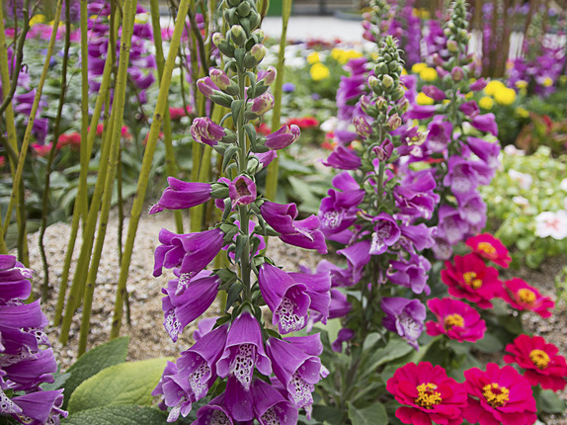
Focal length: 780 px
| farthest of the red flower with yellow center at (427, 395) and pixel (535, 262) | pixel (535, 262) |
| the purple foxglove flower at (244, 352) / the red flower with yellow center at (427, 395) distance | 13.9cm |
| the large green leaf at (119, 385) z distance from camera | 55.1cm |
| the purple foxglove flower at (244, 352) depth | 48.2cm |
